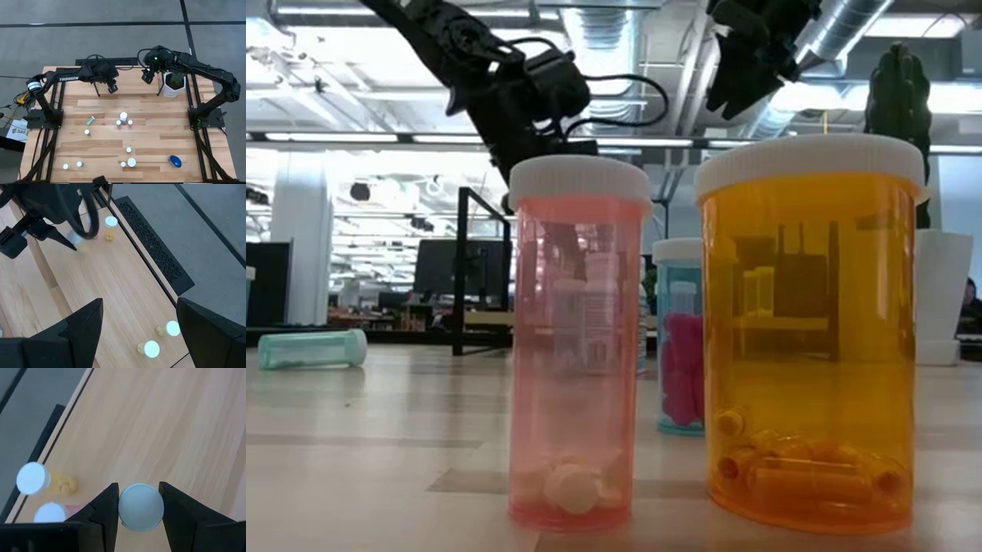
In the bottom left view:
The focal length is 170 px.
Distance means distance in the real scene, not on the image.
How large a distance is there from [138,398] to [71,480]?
12.6cm

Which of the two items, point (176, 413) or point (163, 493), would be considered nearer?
point (163, 493)

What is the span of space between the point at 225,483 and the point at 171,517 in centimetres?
11.0

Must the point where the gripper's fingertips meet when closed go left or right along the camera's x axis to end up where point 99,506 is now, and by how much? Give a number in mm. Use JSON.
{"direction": "left", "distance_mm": 20}

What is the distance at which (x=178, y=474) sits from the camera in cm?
17.2

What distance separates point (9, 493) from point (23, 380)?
102.0 centimetres

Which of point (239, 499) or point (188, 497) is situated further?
point (239, 499)

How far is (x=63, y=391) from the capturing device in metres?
1.382

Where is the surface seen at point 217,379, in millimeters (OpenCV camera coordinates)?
(107, -92, 188)

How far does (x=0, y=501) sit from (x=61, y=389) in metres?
1.010

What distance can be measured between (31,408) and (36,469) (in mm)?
1523

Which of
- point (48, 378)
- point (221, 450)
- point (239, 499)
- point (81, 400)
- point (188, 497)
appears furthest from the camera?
point (48, 378)

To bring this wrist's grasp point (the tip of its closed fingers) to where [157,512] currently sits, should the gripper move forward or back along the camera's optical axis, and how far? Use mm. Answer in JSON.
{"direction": "back", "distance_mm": 19}

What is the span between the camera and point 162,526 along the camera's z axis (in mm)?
161

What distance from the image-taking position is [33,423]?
4.476 ft

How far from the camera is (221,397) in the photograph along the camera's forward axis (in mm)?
182

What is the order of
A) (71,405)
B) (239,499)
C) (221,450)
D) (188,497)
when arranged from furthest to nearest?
(71,405) > (239,499) > (221,450) > (188,497)

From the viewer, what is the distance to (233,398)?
0.179m

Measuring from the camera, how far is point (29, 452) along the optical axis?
1.299m

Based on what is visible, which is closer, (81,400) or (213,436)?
(213,436)

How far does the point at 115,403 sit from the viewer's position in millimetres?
207

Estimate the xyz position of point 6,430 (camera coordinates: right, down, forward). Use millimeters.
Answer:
(-990, -251, 1400)

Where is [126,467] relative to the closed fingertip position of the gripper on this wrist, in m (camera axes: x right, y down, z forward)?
(-0.006, -0.012, 0.075)

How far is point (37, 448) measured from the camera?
602 mm

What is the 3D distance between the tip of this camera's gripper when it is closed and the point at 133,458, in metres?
0.079

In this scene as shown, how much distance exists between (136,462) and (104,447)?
0.140 ft

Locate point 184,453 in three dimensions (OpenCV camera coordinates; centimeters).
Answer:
(6.5, -0.7, 17.6)
